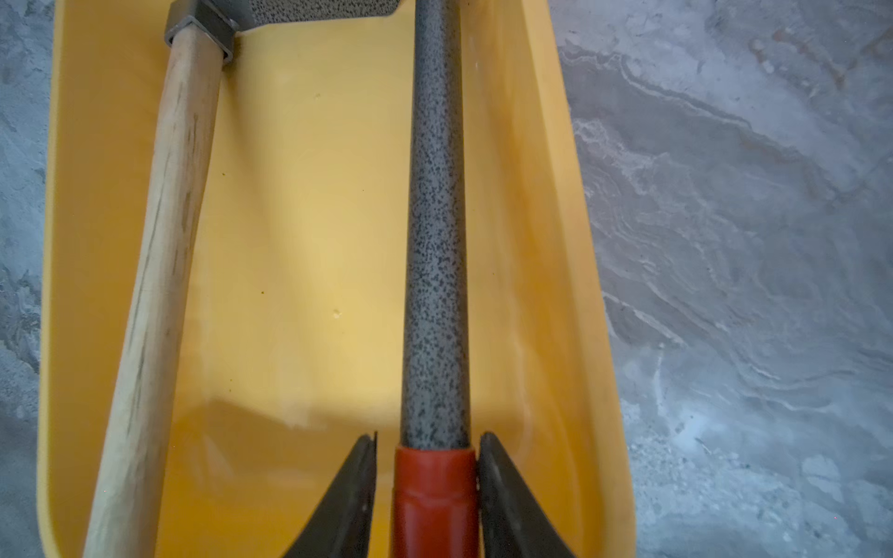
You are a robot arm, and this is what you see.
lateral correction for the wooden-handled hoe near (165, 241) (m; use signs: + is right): -0.127
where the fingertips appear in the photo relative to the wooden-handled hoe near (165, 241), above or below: below
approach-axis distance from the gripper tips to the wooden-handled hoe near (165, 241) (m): 0.076
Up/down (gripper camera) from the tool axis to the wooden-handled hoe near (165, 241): up
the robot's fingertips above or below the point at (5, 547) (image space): above
